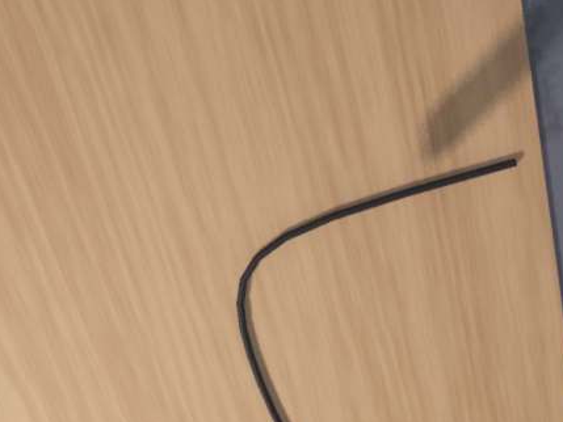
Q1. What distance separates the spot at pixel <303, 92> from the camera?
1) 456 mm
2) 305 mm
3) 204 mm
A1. 3

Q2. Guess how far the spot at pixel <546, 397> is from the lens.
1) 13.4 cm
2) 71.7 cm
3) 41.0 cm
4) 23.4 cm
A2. 4

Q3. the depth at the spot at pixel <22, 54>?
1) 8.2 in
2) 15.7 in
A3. 1

